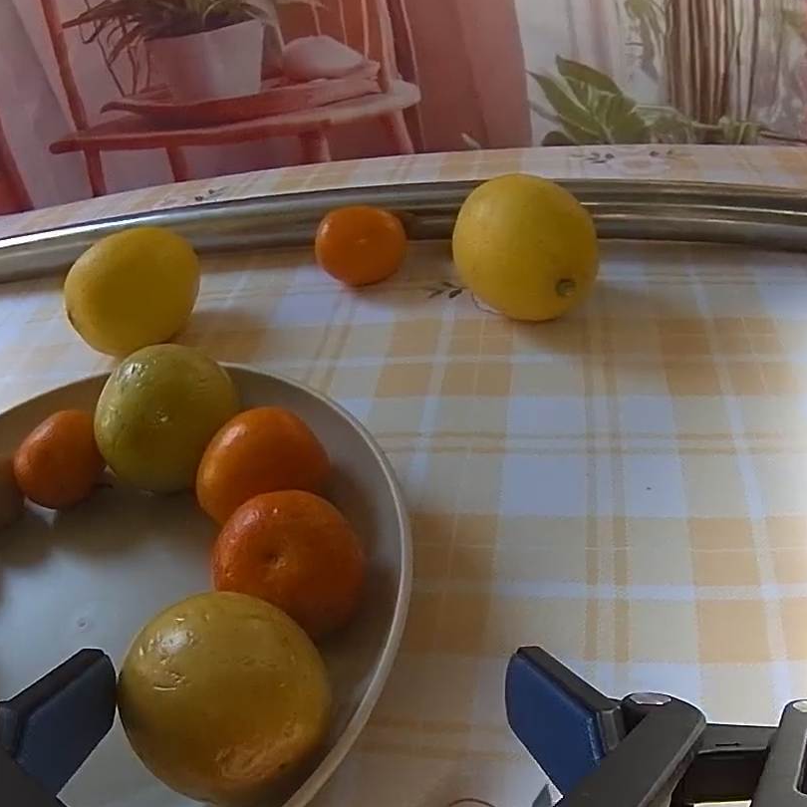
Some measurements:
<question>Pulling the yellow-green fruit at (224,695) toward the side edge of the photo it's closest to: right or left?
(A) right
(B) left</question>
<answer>B</answer>
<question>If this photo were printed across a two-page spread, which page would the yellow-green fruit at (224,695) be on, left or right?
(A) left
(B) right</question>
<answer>A</answer>
